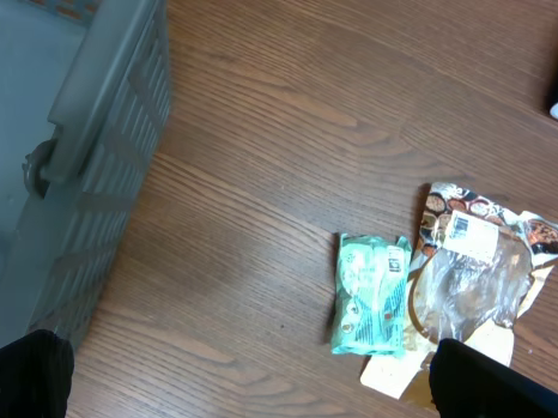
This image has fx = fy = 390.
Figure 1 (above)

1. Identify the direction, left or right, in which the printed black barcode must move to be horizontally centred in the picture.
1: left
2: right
1
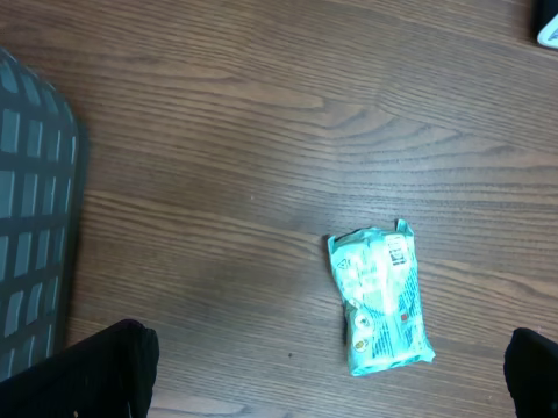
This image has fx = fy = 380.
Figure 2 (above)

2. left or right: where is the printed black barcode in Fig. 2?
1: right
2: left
1
